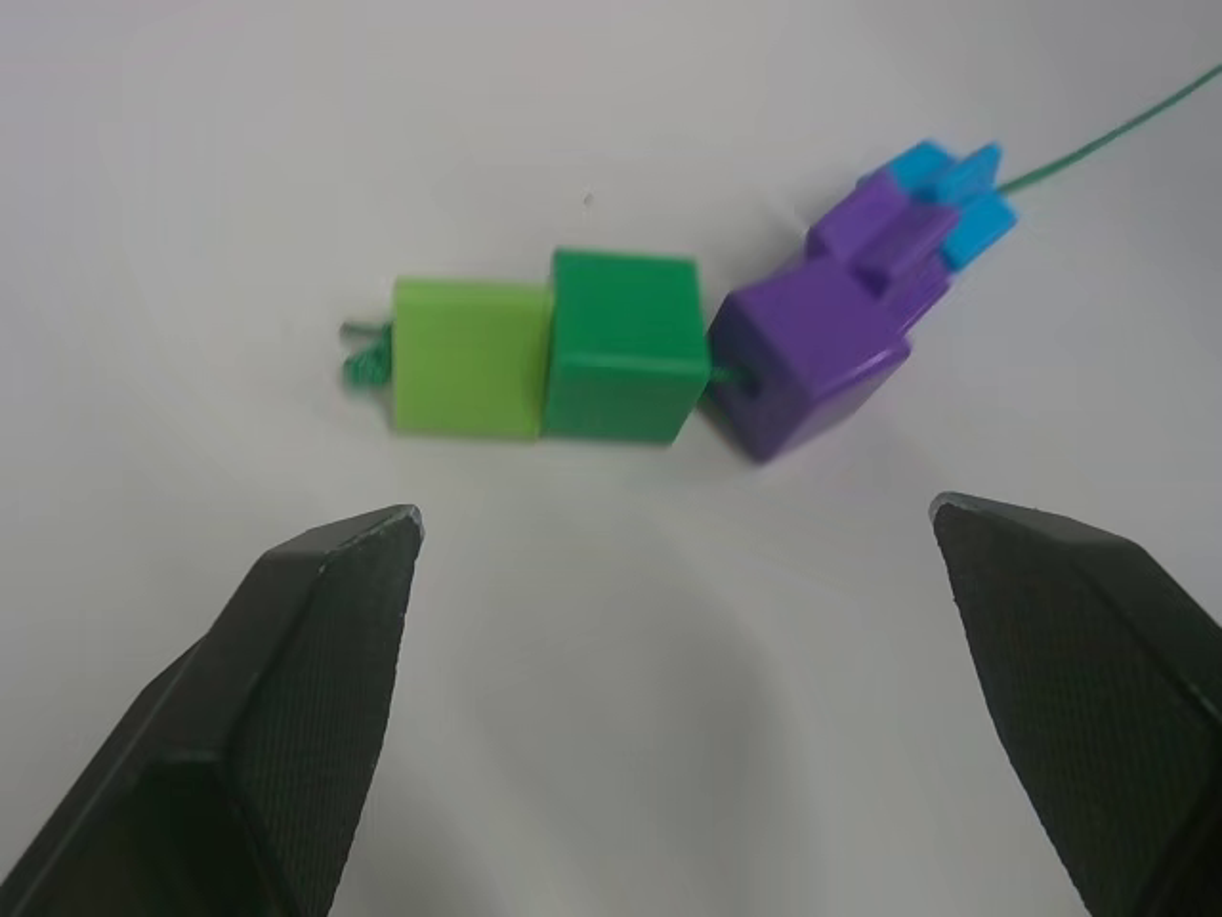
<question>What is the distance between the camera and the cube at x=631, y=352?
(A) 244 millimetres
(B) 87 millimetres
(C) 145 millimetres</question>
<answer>(C) 145 millimetres</answer>
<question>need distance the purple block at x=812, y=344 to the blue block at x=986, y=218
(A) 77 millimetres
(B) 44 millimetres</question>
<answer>(A) 77 millimetres</answer>
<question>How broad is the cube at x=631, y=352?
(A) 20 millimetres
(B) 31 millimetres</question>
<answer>(B) 31 millimetres</answer>
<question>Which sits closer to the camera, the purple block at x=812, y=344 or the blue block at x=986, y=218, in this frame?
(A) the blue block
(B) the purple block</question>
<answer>(B) the purple block</answer>
